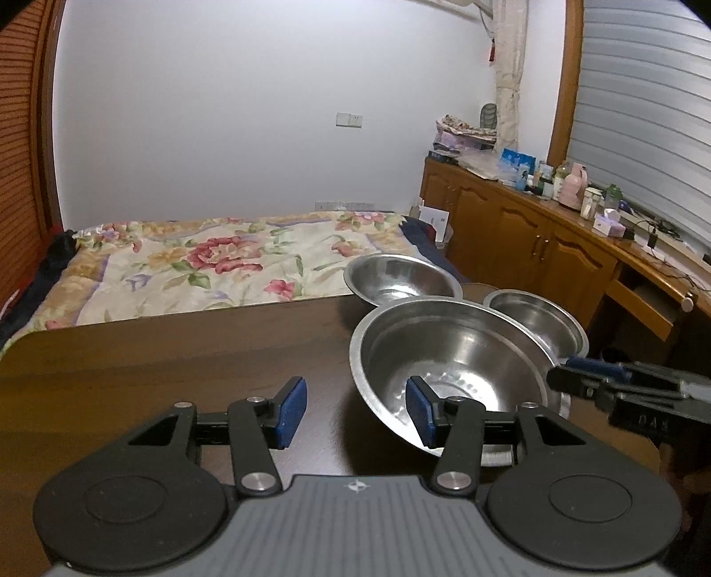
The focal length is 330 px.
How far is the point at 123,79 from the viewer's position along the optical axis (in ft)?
3.683

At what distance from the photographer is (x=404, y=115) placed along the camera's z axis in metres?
1.847

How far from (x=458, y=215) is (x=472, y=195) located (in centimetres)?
16.9

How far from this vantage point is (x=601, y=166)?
49.93 inches

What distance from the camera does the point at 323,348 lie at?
0.307 m

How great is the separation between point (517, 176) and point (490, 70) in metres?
1.051

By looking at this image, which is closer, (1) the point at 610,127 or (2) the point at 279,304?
(2) the point at 279,304

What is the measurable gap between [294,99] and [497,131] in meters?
1.233

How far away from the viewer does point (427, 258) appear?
45.54 inches

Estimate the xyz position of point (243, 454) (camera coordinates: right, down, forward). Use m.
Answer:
(-0.027, 0.034, 0.069)

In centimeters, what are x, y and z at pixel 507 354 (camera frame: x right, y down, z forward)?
(12.5, 3.8, 26.3)

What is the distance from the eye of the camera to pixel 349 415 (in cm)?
24.6

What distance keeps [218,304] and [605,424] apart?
80.2 centimetres

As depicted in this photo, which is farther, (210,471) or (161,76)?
(161,76)

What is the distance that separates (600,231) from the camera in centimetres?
106.7

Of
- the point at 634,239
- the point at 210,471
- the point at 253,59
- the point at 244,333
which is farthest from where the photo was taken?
the point at 253,59

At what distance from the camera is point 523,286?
1.420m

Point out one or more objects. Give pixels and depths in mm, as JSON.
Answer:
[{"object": "table", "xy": [155, 355], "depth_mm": 264}]
